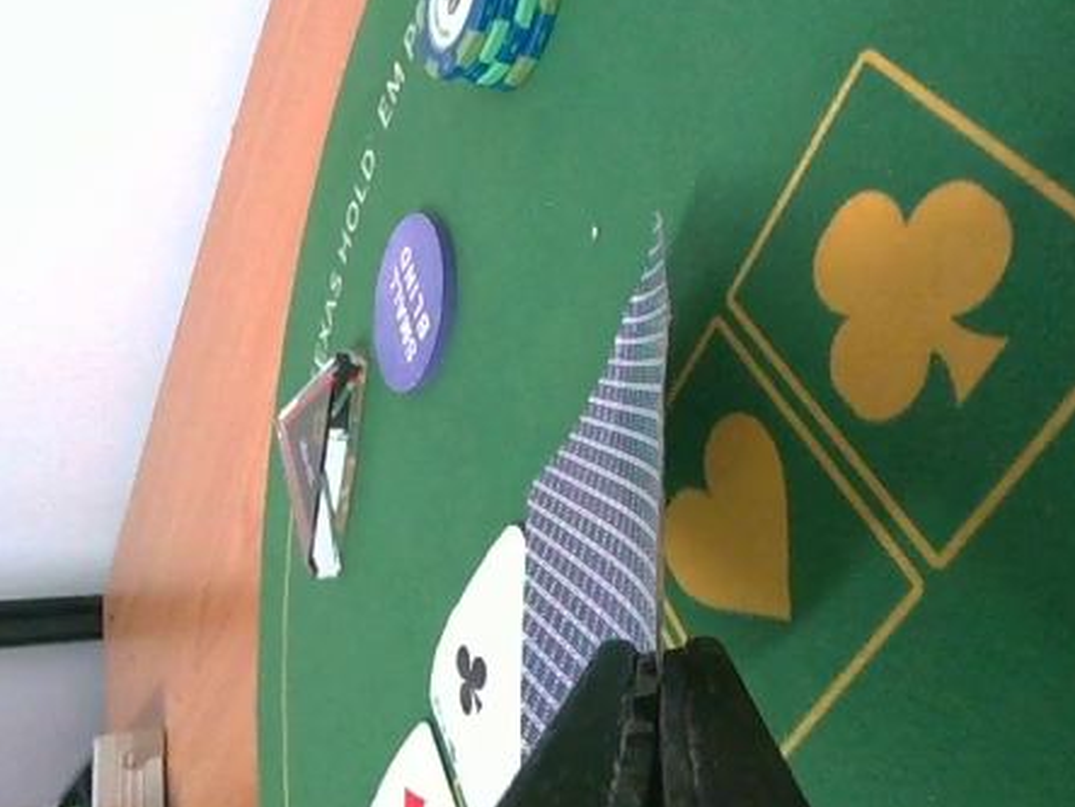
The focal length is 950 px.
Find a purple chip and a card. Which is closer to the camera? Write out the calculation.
Purple chip: at (417, 284), depth ≈ 24.1 cm
Card: at (475, 672), depth ≈ 19.9 cm
Compare the depths: 19.9 < 24.1
Answer: card
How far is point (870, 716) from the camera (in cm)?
11.9
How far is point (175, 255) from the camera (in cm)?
53.8
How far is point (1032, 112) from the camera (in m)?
0.107
